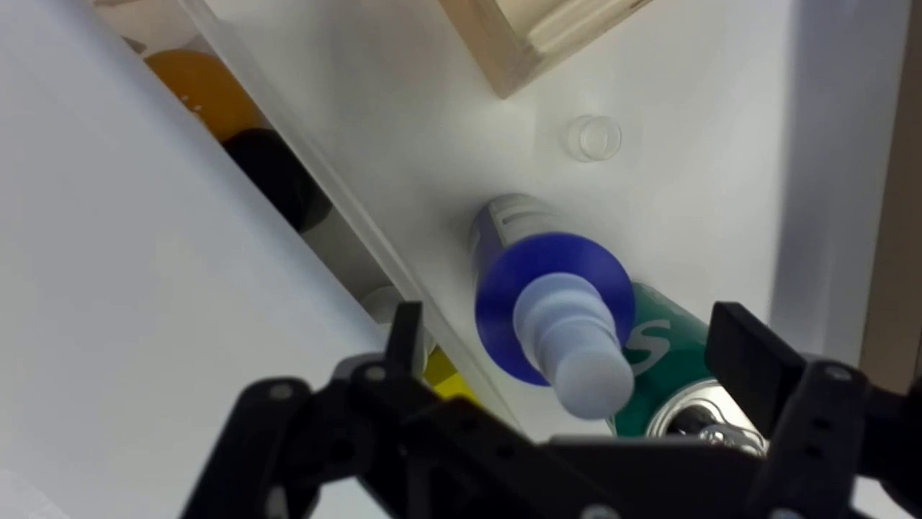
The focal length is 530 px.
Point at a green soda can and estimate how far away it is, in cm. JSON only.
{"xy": [680, 404], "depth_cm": 19.5}
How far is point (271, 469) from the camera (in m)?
0.086
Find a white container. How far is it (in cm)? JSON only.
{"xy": [744, 85], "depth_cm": 28.4}
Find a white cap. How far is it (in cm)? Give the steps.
Pixel: (562, 316)
Opposite edges: (533, 364), (614, 328)
Size in pixels = sqrt((614 - 533)^2 + (364 - 328)^2) = 89 px
Physical size ≈ 2.2 cm
Depth = focal length * physical size / size in pixels = 530 * 2.2 / 89 = 13.1 cm
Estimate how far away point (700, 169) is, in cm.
29.3
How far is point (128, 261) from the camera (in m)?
0.173
